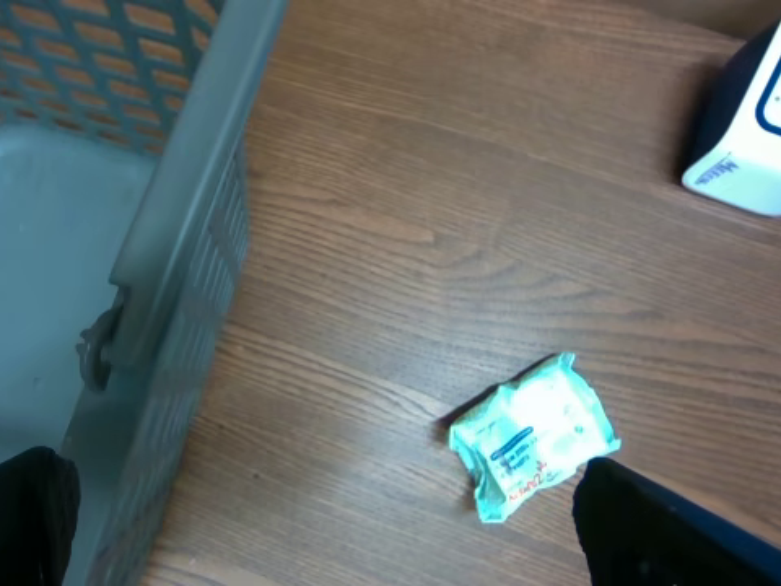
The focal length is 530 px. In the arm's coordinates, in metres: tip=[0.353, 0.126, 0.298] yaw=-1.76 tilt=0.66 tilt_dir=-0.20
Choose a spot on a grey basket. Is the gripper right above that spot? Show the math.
Grey basket: at (10, 181)
Where the gripper would land: (314, 422)
Offset right in the image ≈ -0.233 m
Offset up in the image ≈ 0.176 m
Image right, in the arm's axes = (cos(yaw), sin(yaw)) = (cos(-1.76), sin(-1.76)) = (-0.188, -0.982)
Image up, in the arm's axes = (-sin(yaw), cos(yaw)) = (0.982, -0.188)
Move = offset right × image right + offset up × image up = -0.233 × (-0.188, -0.982) + 0.176 × (0.982, -0.188) = (0.217, 0.196) m
New position = tip + move = (0.353, 0.126) + (0.217, 0.196) = (0.570, 0.322) m
Distance to move = √(0.217² + 0.196²) = 0.292 m
Lined up (within 0.02 m)? 0.292 ≥ 0.02, so no
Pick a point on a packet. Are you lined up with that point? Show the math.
Packet: at (534, 430)
Where the gripper would land: (314, 422)
Offset right in the image ≈ 0.154 m
Offset up in the image ≈ -0.004 m
Image right, in the arm's axes = (cos(yaw), sin(yaw)) = (cos(-1.76), sin(-1.76)) = (-0.188, -0.982)
Image up, in the arm's axes = (-sin(yaw), cos(yaw)) = (0.982, -0.188)
Move = offset right × image right + offset up × image up = 0.154 × (-0.188, -0.982) + (-0.004) × (0.982, -0.188) = (-0.033, -0.150) m
New position = tip + move = (0.353, 0.126) + (-0.033, -0.150) = (0.320, -0.024) m
Distance to move = √((-0.033)² + (-0.150)²) = 0.154 m
Lined up (within 0.02 m)? 0.154 ≥ 0.02, so no
